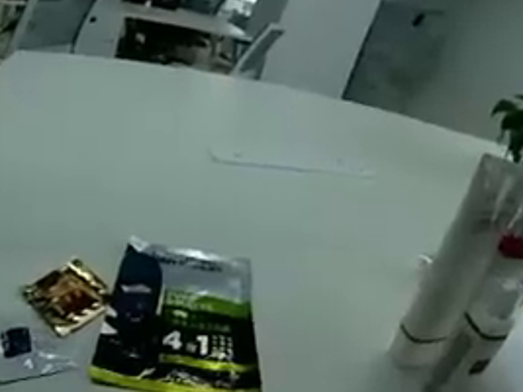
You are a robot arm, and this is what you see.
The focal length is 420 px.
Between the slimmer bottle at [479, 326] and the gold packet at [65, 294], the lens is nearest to the slimmer bottle.
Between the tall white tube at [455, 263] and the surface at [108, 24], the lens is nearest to the tall white tube at [455, 263].
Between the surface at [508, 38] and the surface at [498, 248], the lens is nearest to the surface at [498, 248].
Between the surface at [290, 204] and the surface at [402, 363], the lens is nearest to the surface at [402, 363].
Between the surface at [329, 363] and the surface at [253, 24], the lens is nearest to the surface at [329, 363].
